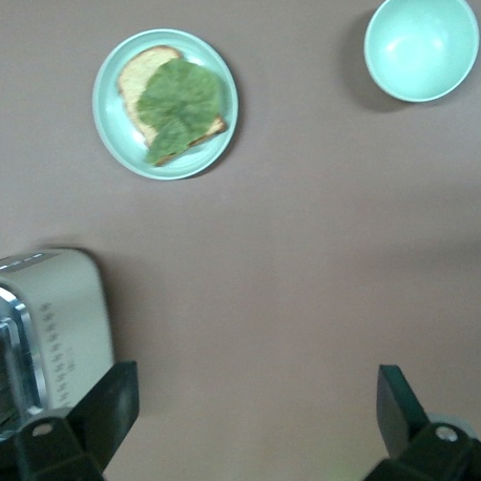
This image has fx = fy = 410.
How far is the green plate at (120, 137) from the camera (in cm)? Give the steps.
Actual size ≈ 19.9 cm
Edges: (165, 29), (165, 179)
Size in pixels = 179 − 29 = 150 px
Depth = focal length × actual size / size in pixels = 410 × 19.9 / 150 = 54.4 cm
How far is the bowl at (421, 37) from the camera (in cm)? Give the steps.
Actual size ≈ 13.6 cm
Edges: (364, 43), (478, 43)
Size in pixels = 478 − 364 = 114 px
Depth = focal length × actual size / size in pixels = 410 × 13.6 / 114 = 48.9 cm
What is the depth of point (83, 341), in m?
0.551
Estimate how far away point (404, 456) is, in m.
0.093
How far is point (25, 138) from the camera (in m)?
0.600
